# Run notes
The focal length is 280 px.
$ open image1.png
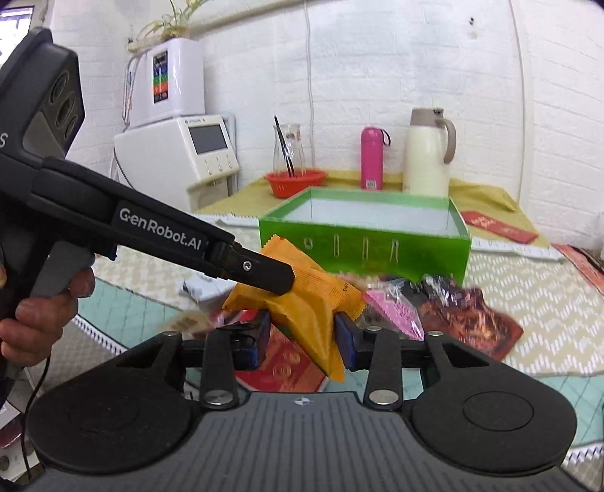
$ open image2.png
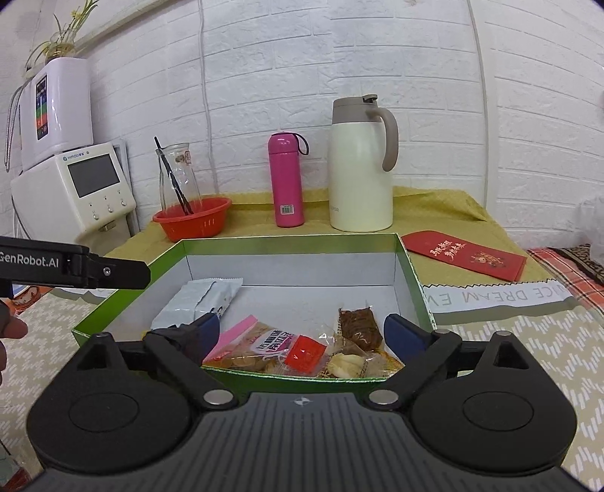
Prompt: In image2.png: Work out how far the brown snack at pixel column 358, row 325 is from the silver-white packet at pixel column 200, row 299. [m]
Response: It's about 0.163 m.

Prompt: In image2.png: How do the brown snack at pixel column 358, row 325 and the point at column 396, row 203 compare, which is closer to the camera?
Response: The brown snack at pixel column 358, row 325, by the look of it.

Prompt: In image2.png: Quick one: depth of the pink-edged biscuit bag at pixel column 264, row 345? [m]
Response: Maybe 0.204 m.

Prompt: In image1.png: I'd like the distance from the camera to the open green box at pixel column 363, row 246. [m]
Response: About 0.338 m.

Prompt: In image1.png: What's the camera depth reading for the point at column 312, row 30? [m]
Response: Looks like 0.701 m.

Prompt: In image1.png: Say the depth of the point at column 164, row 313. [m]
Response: Approximately 0.298 m.

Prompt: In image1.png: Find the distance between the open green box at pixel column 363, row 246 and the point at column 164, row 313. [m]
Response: About 0.251 m apart.

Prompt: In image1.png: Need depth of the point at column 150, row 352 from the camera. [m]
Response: The depth is 0.073 m.

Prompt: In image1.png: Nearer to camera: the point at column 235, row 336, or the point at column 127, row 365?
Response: The point at column 127, row 365 is closest.

